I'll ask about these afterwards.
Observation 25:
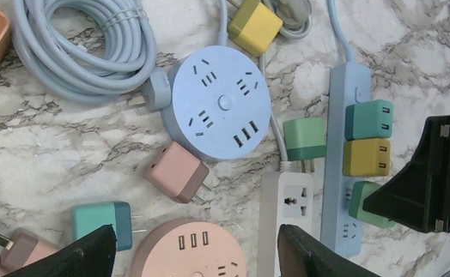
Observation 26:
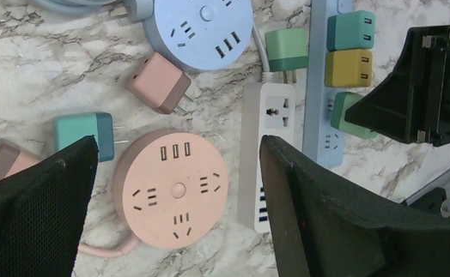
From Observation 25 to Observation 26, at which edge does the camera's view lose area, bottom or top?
top
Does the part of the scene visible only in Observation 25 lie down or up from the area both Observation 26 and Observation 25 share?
up
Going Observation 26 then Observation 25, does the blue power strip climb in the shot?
no
